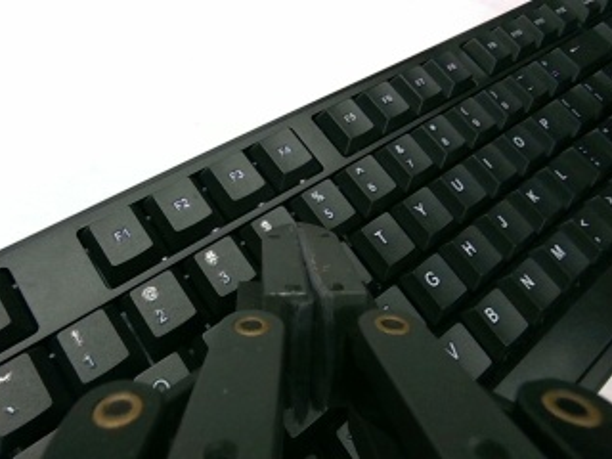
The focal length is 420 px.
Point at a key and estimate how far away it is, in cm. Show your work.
Position in the image: (182, 213)
Edge pixels: (166, 187), (197, 238)
Span in the image = √((197 − 166)² + (238 − 187)²) = 60 px
True span ≈ 1.7 cm
Depth = focal length × true span / span in the image = 420 × 1.7 / 60 = 11.9 cm
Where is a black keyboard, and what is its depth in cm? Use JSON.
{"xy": [477, 163], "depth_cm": 14.8}
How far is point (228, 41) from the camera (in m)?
0.18
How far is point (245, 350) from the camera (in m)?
0.06
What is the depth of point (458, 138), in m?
0.15
